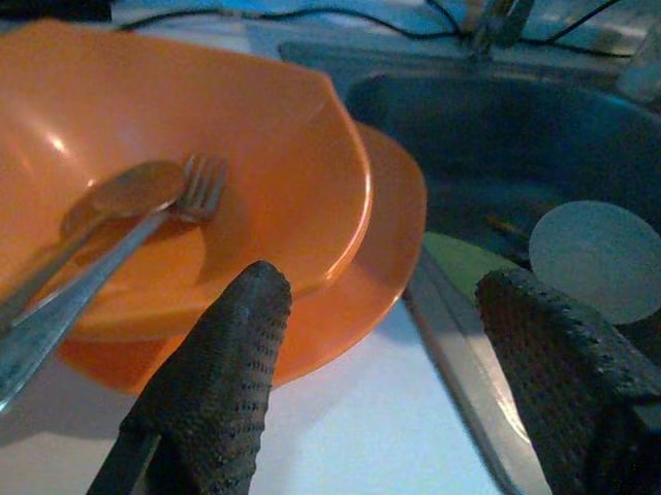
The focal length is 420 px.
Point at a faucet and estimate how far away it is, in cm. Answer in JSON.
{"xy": [501, 23], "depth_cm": 45.7}
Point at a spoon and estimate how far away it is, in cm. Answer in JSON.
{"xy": [150, 186], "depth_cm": 21.0}
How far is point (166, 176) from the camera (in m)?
0.215
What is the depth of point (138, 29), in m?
0.350
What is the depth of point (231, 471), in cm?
6.4
